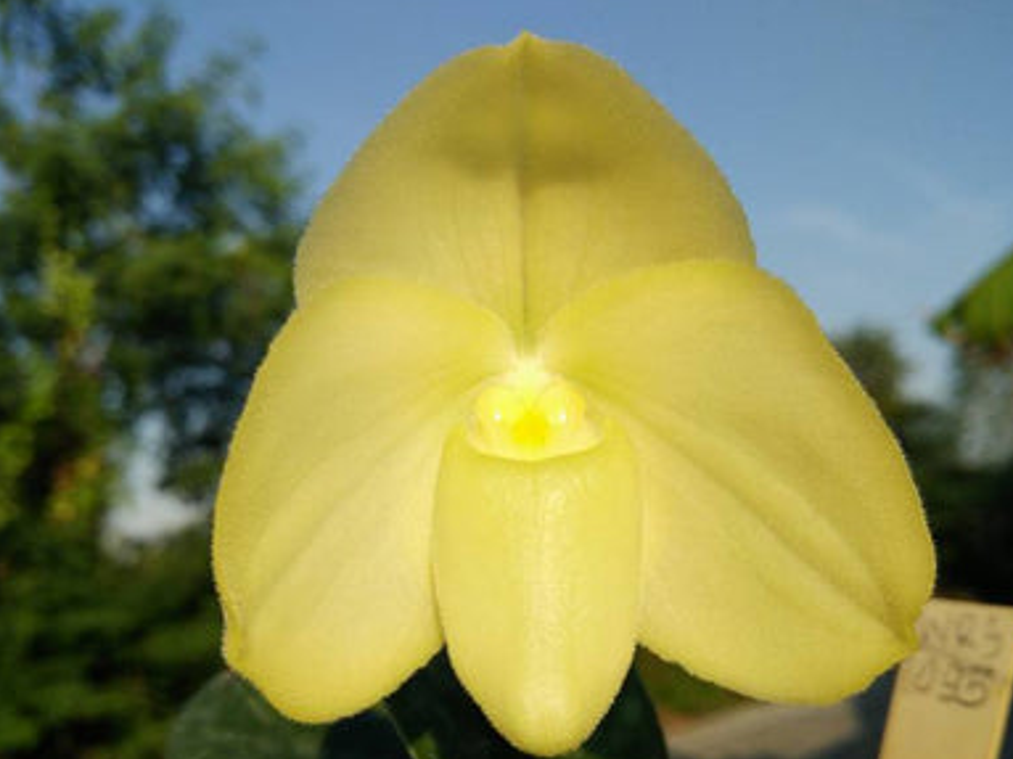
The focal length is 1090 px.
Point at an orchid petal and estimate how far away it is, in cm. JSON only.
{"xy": [525, 189], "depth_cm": 12.0}
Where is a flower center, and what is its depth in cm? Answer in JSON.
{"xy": [532, 419], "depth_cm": 12.6}
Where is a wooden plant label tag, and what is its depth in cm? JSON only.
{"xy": [945, 731], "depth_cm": 17.2}
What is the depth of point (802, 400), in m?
0.11
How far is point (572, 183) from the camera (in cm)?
11.8
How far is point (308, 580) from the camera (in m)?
0.11
